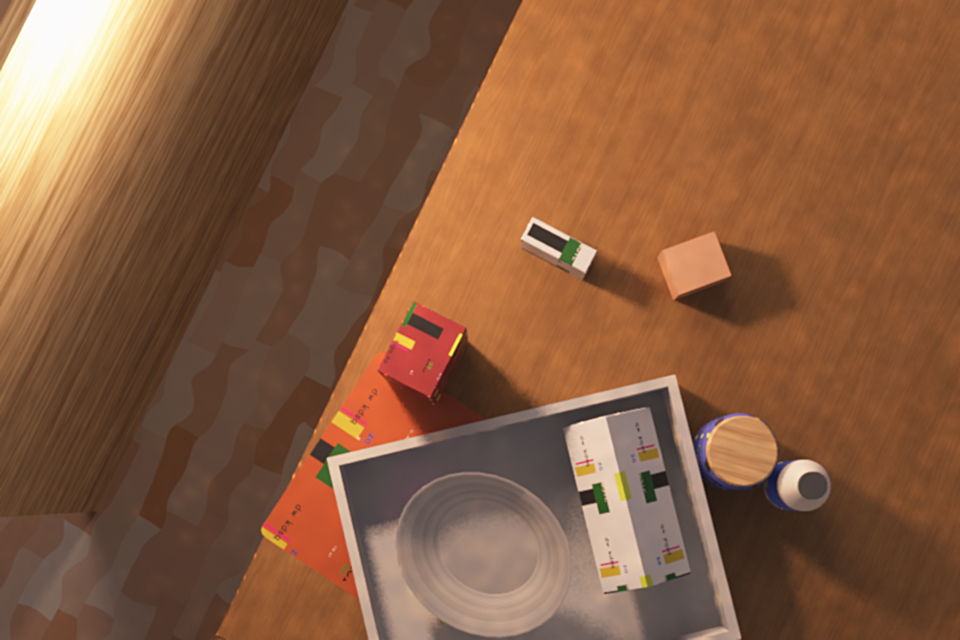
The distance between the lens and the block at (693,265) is 6.6 feet.
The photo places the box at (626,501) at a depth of 6.4 feet.
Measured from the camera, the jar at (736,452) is 6.3 feet away.
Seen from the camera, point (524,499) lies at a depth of 6.3 feet.
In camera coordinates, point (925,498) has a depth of 6.7 feet.
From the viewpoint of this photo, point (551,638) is 6.6 feet away.
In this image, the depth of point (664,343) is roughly 6.8 feet.
